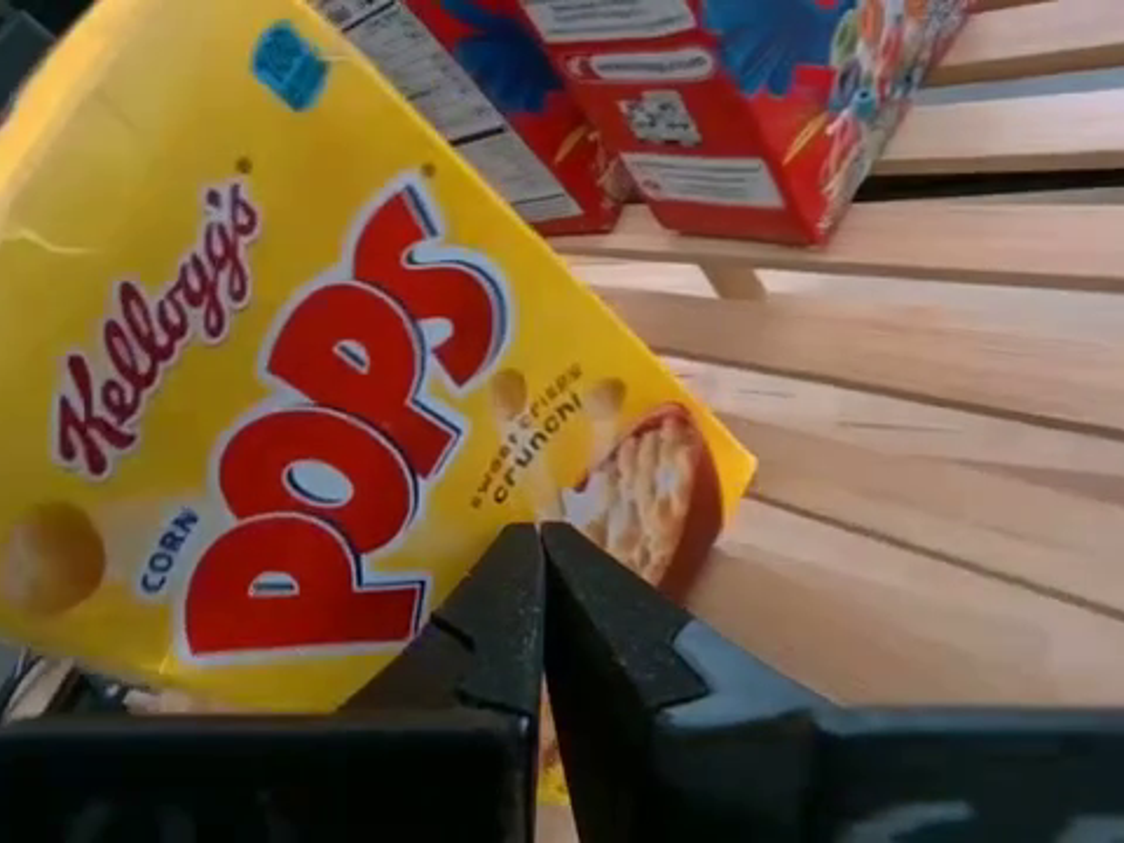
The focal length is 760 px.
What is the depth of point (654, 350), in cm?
17.3
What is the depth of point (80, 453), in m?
0.07
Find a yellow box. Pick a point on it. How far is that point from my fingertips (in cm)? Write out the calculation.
Where the fingertips would meet: at (542, 552), depth ≈ 10.9 cm
Yellow box: at (249, 401), depth ≈ 8.3 cm
Forward = object depth - fingertip depth = 8.3 - 10.9 = -2.6 cm
Right of the fingertips ≈ -3.4 cm
Down from the fingertips ≈ -2.1 cm
Distance = √(forward² + right² + down²) = √((-2.6)² + (-3.4)² + (-2.1)²) = 4.8 cm
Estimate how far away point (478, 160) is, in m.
0.19
